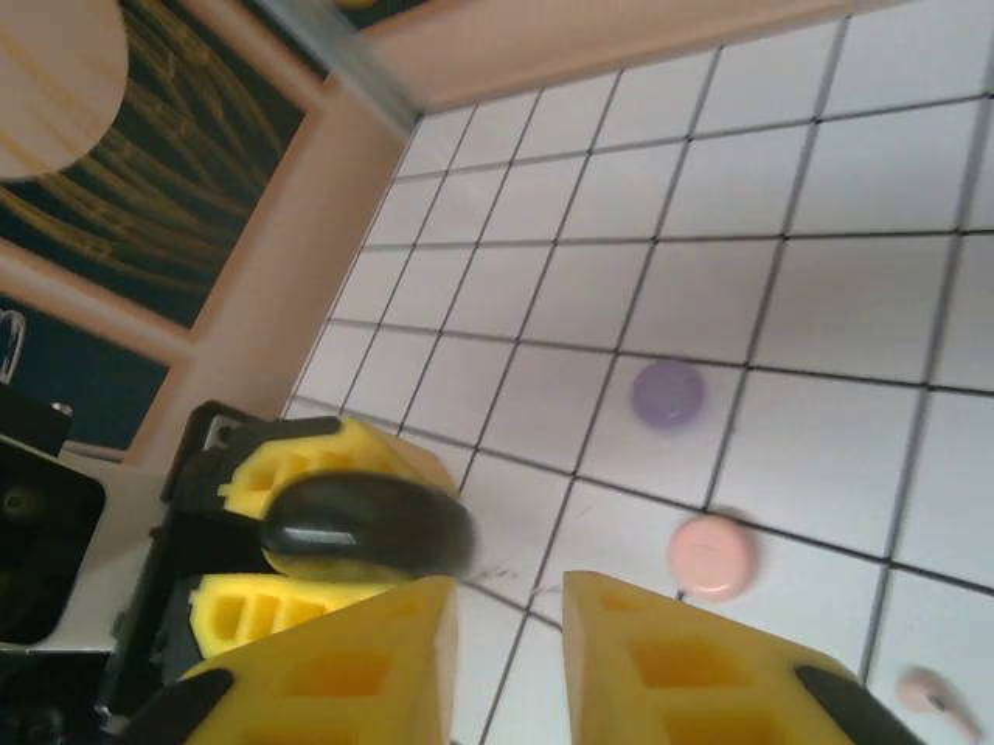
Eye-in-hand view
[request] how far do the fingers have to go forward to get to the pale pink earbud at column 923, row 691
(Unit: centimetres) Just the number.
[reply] 12.3
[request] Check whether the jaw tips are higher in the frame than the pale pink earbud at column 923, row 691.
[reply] yes
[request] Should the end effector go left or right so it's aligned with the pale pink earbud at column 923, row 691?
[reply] right
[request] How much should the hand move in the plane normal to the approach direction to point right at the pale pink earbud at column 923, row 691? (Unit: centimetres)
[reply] right 19.8 / down 18.7
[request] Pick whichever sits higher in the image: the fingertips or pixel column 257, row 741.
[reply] the fingertips
